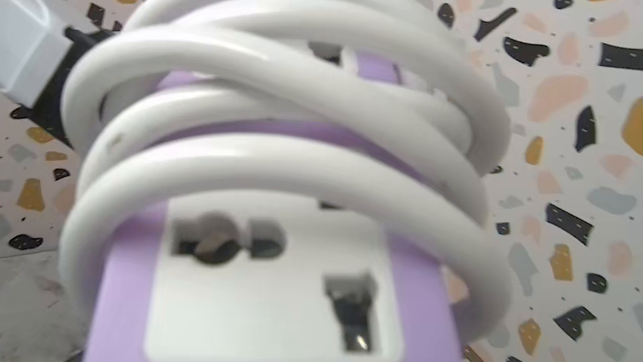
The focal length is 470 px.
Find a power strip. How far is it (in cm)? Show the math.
Pixel: (273, 275)
Endpoints: (155, 278), (393, 283)
Size in pixels = sqrt((393 - 155)**2 + (283 - 278)**2) = 238 px
Real size ~ 3.3 cm
Depth = focal length * real size / size in pixels = 470 * 3.3 / 238 = 6.5 cm
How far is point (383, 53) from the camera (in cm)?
7.7
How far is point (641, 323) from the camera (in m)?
0.492
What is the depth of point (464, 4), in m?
0.664
